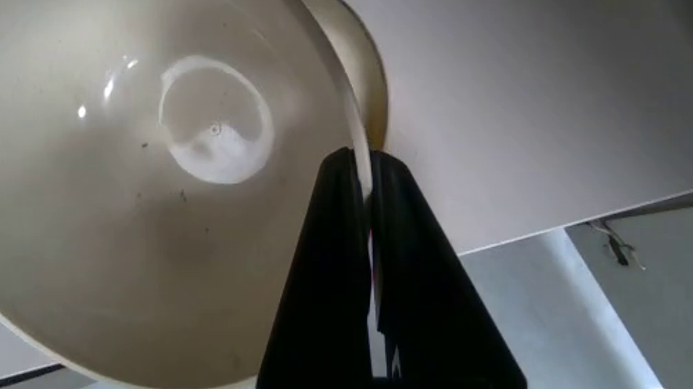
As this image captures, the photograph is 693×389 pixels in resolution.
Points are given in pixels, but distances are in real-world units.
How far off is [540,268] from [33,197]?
576 millimetres

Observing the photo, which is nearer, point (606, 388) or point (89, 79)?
point (89, 79)

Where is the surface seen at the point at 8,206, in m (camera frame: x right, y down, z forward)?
(-0.134, 0.005, 0.172)

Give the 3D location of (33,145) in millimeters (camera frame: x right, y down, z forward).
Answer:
(-129, -20, 178)

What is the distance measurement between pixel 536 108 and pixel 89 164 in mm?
210

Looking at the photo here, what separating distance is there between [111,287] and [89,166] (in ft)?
0.179

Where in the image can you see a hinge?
(615, 246)

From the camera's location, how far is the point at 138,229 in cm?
20.2

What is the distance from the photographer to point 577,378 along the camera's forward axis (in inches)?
22.92

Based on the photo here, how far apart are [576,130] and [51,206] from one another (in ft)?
0.781

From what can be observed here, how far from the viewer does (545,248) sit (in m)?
0.602

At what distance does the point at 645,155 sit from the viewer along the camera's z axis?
0.209m

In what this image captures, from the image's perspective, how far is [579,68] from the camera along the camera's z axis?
21.6 centimetres

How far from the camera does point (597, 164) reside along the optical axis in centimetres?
21.2

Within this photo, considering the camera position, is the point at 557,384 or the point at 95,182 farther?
the point at 557,384

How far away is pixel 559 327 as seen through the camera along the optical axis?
59.1 cm

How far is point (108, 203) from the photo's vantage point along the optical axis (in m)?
0.199
